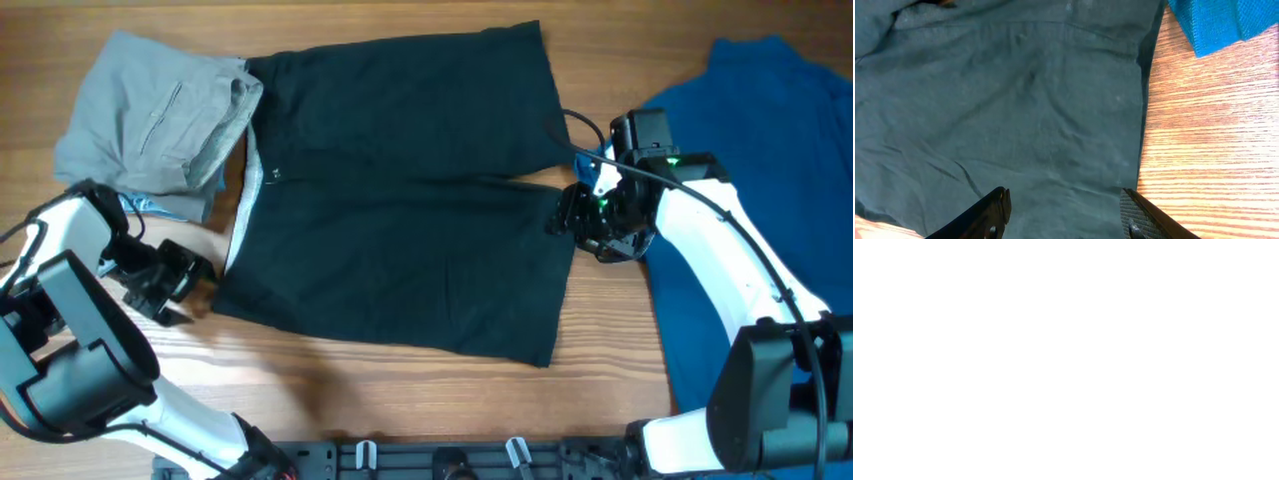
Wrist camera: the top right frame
Q: Which way should I jog the tool to line it up with the blue T-shirt at pixel (x=1223, y=20), left or right?
A: right
Q: gripper has to go left to reach the black fabric at pixel (x=1021, y=100)?
A: yes
Q: camera to the blue T-shirt at pixel (x=1223, y=20) distance pls
[millimetres]
A: 105 mm
Q: would 42 mm of forward travel leave the gripper short of the black fabric at pixel (x=1021, y=100)
A: yes
